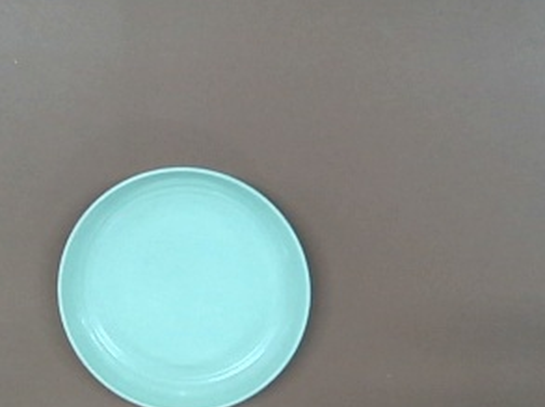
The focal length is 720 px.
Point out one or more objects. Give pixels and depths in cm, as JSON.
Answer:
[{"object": "green plate", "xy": [185, 288], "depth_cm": 58.1}]

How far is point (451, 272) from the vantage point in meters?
0.589

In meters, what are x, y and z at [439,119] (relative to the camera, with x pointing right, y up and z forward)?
(0.130, 0.065, 0.576)

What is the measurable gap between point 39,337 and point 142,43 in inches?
10.05

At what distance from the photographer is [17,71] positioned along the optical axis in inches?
22.19

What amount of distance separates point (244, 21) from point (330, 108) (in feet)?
0.310

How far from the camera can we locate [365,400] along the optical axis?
1.965 feet

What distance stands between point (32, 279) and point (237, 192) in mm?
186

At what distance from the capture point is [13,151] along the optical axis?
570 mm

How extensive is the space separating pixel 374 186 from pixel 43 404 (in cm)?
33.2

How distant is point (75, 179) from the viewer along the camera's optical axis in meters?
0.574

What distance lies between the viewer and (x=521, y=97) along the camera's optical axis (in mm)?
576

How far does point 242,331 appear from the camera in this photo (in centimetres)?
58.4

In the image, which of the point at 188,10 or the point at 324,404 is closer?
the point at 188,10

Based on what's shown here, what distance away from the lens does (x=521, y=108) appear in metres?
0.577

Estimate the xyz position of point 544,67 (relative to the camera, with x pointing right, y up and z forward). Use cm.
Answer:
(20.8, 10.4, 57.4)
